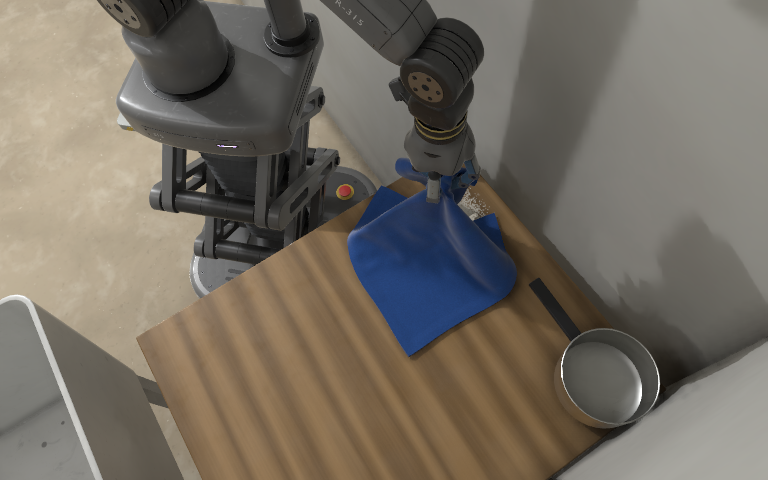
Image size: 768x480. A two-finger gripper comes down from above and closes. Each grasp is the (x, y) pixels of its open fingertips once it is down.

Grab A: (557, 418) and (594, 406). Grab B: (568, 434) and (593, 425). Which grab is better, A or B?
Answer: A

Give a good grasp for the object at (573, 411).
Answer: [[560, 419], [580, 395]]

